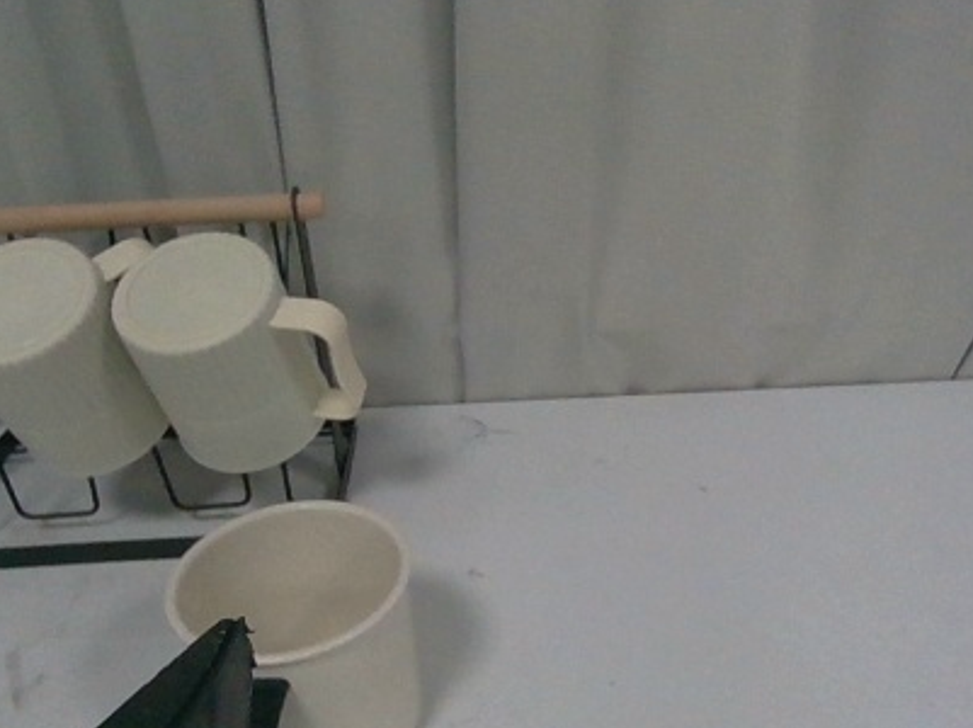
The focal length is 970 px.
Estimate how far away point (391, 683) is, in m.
0.38
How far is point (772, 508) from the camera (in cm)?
55.0
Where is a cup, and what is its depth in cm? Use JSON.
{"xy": [311, 571], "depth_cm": 43.6}
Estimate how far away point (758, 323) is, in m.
0.63
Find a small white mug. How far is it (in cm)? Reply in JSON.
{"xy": [207, 321], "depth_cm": 42.5}
